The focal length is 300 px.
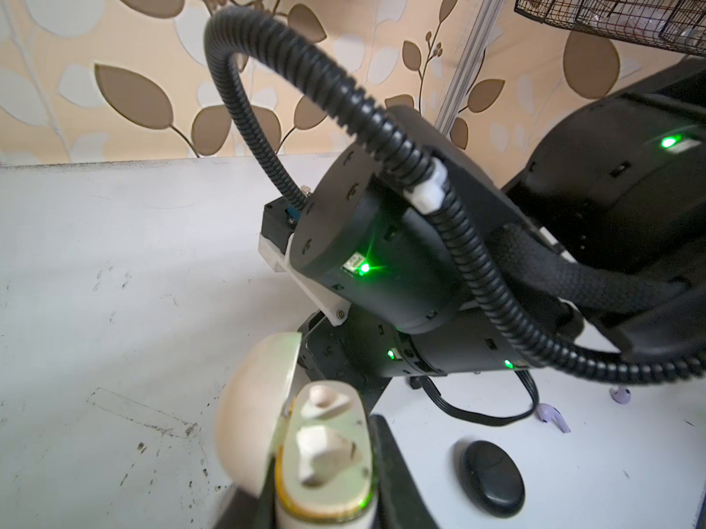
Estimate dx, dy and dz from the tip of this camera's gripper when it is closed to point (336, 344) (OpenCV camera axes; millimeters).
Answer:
(-3, -1, 104)

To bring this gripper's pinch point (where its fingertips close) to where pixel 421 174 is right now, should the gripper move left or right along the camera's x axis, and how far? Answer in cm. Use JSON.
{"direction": "right", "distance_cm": 2.7}

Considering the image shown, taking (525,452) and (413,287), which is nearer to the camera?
(413,287)

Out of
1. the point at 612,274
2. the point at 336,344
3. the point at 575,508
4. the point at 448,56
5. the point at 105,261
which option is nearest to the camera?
the point at 612,274

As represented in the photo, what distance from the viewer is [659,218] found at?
9.7 cm

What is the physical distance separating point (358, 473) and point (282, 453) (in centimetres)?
1.7

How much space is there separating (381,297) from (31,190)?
0.511 m

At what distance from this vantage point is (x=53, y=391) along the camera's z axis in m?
0.210

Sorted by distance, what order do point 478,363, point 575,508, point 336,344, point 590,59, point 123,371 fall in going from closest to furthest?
point 478,363, point 336,344, point 123,371, point 575,508, point 590,59

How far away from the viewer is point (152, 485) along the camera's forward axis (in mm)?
190

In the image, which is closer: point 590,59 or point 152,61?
point 152,61

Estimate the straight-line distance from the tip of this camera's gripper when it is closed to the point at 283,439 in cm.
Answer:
2.8

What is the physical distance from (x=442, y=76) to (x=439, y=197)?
87.8cm

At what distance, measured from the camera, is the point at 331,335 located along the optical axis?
0.197 m

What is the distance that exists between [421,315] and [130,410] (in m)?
0.240

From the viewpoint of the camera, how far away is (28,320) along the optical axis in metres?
0.240

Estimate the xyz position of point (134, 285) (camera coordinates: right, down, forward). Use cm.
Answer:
(-23.3, 2.1, 29.5)

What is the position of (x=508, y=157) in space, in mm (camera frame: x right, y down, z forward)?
(398, -259, 803)

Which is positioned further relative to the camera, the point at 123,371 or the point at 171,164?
the point at 171,164

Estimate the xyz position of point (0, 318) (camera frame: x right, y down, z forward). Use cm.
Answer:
(-31.2, 4.4, 23.5)

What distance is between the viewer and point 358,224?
9.2 centimetres

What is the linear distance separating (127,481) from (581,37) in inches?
37.91

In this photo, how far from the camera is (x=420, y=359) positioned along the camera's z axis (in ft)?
0.532

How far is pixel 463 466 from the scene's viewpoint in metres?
0.248

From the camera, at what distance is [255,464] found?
62 mm

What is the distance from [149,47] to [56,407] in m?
0.470

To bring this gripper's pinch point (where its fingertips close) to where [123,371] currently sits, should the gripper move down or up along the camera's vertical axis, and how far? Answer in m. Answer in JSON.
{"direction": "down", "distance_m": 0.034}
